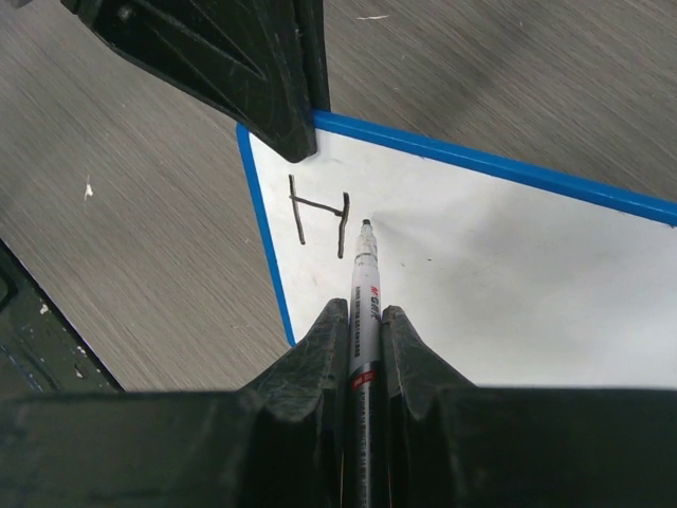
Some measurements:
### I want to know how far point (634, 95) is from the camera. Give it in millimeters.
298

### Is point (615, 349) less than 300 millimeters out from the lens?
Yes

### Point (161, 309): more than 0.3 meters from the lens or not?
Yes

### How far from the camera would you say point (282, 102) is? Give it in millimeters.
160

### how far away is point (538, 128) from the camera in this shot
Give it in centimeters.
31.7

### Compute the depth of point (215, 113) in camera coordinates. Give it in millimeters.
398

